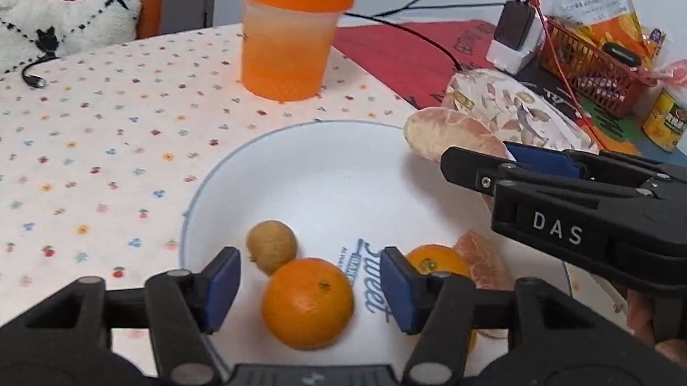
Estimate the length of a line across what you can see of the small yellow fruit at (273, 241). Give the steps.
True size: about 2.6 cm
Edges: (249, 258), (291, 230)
Apparent size = sqrt((291 - 249)^2 + (258 - 230)^2) = 50 px
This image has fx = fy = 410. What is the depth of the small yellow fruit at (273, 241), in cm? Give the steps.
Distance from the camera = focal length * true size / apparent size = 410 * 2.6 / 50 = 21.3 cm
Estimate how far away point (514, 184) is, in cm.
14.0
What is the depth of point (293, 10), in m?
0.29
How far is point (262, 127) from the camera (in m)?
0.32
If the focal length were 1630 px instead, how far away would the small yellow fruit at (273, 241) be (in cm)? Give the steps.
Distance from the camera = focal length * true size / apparent size = 1630 * 2.6 / 50 = 84.8 cm
